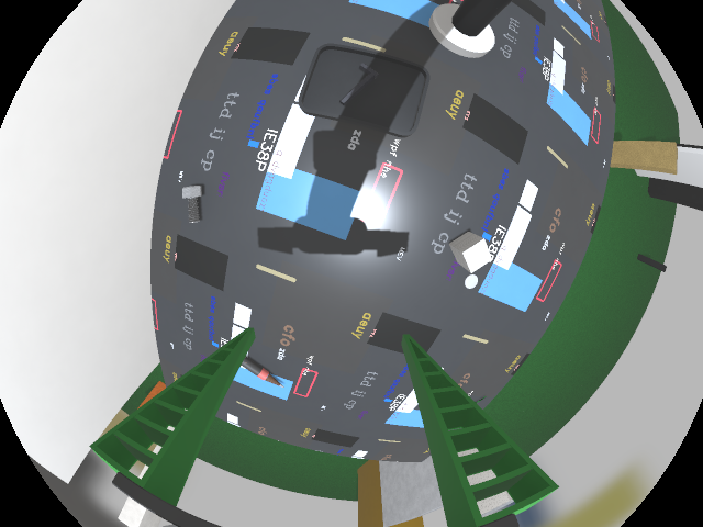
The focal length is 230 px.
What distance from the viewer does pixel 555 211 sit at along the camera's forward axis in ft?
0.829

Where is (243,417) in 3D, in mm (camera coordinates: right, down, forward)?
(-237, 338, 397)

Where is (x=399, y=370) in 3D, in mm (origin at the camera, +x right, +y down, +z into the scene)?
(75, 168, 337)

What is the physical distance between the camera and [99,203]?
0.627 ft

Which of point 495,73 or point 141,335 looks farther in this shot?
point 141,335

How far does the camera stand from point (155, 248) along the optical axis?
0.277m

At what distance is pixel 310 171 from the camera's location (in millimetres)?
248

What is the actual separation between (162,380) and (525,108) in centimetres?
299.4

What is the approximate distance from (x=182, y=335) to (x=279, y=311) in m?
0.212

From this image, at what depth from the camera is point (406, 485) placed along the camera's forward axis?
42.21 inches

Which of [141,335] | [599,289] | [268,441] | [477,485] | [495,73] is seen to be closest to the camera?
[477,485]

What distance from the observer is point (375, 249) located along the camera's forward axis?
27.6 centimetres

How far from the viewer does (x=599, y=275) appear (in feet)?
4.049

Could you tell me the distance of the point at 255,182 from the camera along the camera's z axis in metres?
0.251

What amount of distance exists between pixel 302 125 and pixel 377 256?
7.01 inches

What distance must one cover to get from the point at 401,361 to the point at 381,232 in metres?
0.201

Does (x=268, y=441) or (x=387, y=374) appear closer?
(x=387, y=374)
